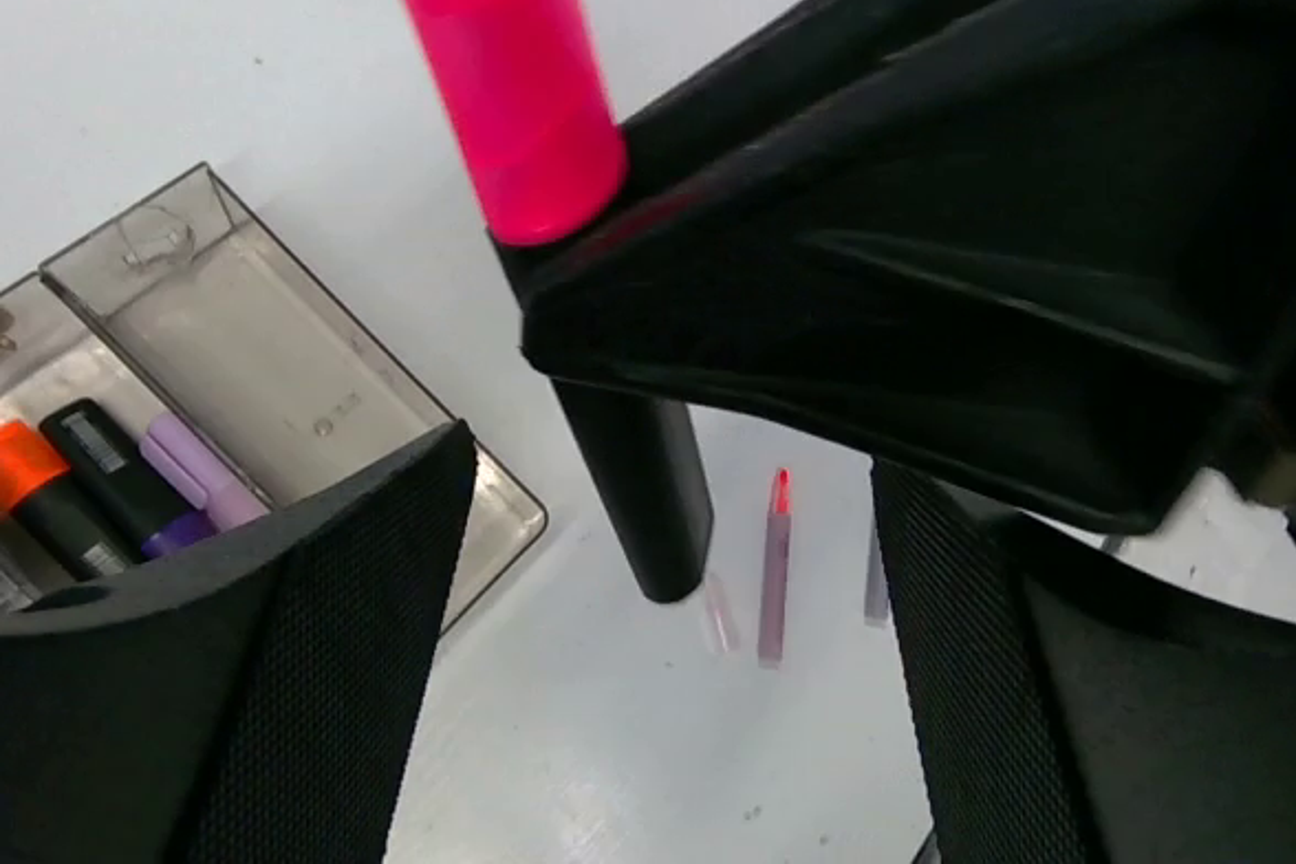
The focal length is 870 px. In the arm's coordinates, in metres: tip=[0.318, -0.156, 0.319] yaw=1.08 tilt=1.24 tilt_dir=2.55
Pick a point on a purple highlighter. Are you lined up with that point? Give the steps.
Purple highlighter: pixel (173, 450)
Spot straight below the gripper: (668, 443)
Gap right in the picture ~ -0.160 m
Gap up in the picture ~ 0.047 m
Picture right, in the arm's axes = (cos(yaw), sin(yaw)) = (cos(1.08), sin(1.08)) = (0.471, 0.882)
Picture up, in the arm's axes = (-sin(yaw), cos(yaw)) = (-0.882, 0.471)
Move = gap right * picture right + gap up * picture up = -0.160 * (0.471, 0.882) + 0.047 * (-0.882, 0.471) = (-0.117, -0.119) m
New position = tip + move = (0.318, -0.156) + (-0.117, -0.119) = (0.201, -0.275) m
Distance to move = sqrt((-0.117)**2 + (-0.119)**2) = 0.167 m
Lined up (within 0.02 m)? 0.167 >= 0.02, so no
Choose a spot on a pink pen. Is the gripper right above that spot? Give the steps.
Pink pen: pixel (781, 523)
Spot straight below the gripper: (668, 443)
Gap right in the picture ~ 0.138 m
Gap up in the picture ~ 0.034 m (measured in the arm's xy plane; from this camera angle, the point appears below the landing spot)
Picture right, in the arm's axes = (cos(yaw), sin(yaw)) = (cos(1.08), sin(1.08)) = (0.471, 0.882)
Picture up, in the arm's axes = (-sin(yaw), cos(yaw)) = (-0.882, 0.471)
Move = gap right * picture right + gap up * picture up = 0.138 * (0.471, 0.882) + 0.034 * (-0.882, 0.471) = (0.035, 0.138) m
New position = tip + move = (0.318, -0.156) + (0.035, 0.138) = (0.353, -0.018) m
Distance to move = sqrt(0.035**2 + 0.138**2) = 0.142 m
Lined up (within 0.02 m)? 0.142 >= 0.02, so no
